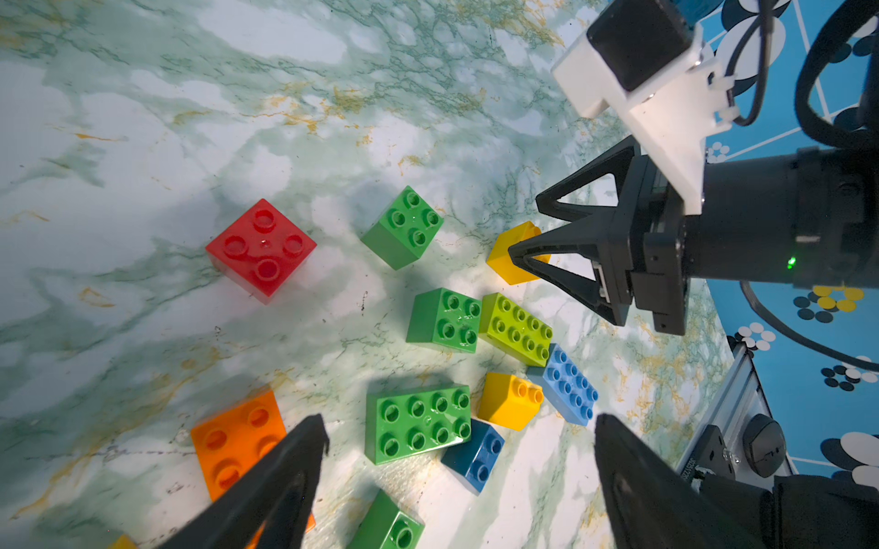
Suppose the blue brick at (471, 458) and the red square at (257, 252) switched positions. On which side of the blue brick at (471, 458) would the red square at (257, 252) then be, right or left?
right
Packing a shelf left to right in the order shown in the photo, does the red square at (257, 252) go in after or before the blue brick at (471, 458)?
before
If you crop this photo from the top edge downward, is the green square brick at (401, 235) the last of the two to be cut away, compared with the blue brick at (471, 458)?
no
